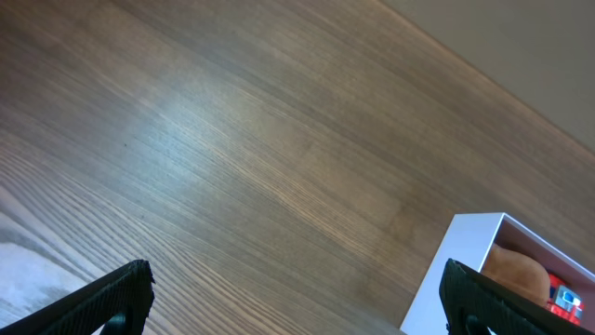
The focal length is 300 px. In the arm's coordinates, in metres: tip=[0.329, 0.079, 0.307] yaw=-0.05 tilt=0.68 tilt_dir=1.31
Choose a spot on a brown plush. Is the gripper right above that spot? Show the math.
Brown plush: at (511, 269)
Spot straight below the gripper: (256, 240)
Error right in the picture ≈ 0.323 m
Error up in the picture ≈ -0.032 m
Picture right, in the arm's axes = (cos(yaw), sin(yaw)) = (cos(-0.05), sin(-0.05)) = (0.999, -0.050)
Picture up, in the arm's axes = (-sin(yaw), cos(yaw)) = (0.050, 0.999)
Move = error right × picture right + error up × picture up = 0.323 × (0.999, -0.050) + (-0.032) × (0.050, 0.999) = (0.321, -0.048) m
Goal = tip + move = (0.329, 0.079) + (0.321, -0.048) = (0.650, 0.031) m
Length of the move = √(0.321² + (-0.048)²) = 0.325 m
Lined up (within 0.02 m)? 0.325 ≥ 0.02, so no
